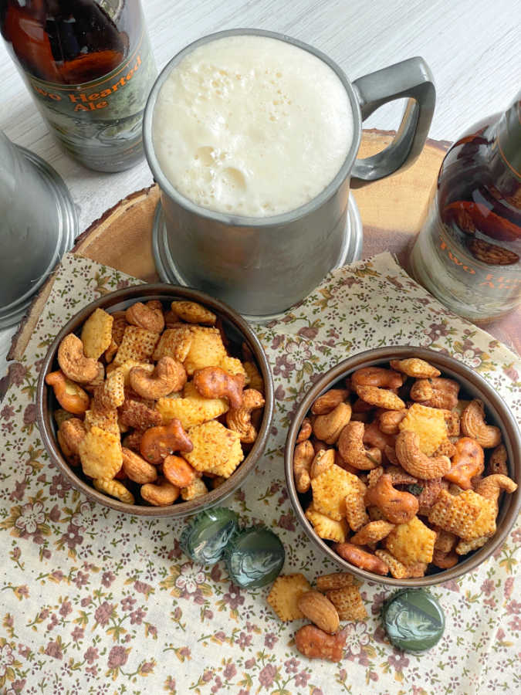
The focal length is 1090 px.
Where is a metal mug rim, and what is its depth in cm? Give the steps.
Location: (241, 218)
Endpoints: (143, 130), (359, 145)
Size in the image = sqrt((359 - 143)^2 + (145 - 130)^2) = 217 px
Actual size ≈ 8.5 cm
Depth = focal length * actual size / size in the image = 1090 * 8.5 / 217 = 42.7 cm
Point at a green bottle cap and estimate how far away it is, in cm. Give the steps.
Location: (413, 620)
Endpoints: (394, 594), (432, 646)
Size in the image = sqrt((432 - 394)^2 + (646 - 594)^2) = 64 px
Actual size ≈ 3.0 cm
Depth = focal length * actual size / size in the image = 1090 * 3.0 / 64 = 51.1 cm
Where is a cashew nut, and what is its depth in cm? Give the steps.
Location: (158, 379)
Endpoints: (130, 386), (185, 372)
Size in the image = sqrt((185 - 130)^2 + (386 - 372)^2) = 57 px
Actual size ≈ 2.4 cm
Depth = focal length * actual size / size in the image = 1090 * 2.4 / 57 = 45.9 cm
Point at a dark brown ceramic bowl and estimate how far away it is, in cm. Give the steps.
Location: (235, 337)
Endpoints: (82, 492), (226, 304)
Size in the image = sqrt((226 - 82)^2 + (492 - 304)^2) = 237 px
Actual size ≈ 10.5 cm
Depth = focal length * actual size / size in the image = 1090 * 10.5 / 237 = 48.3 cm
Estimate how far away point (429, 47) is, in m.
0.61
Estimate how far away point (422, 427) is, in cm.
48.1
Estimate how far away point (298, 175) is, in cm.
42.7
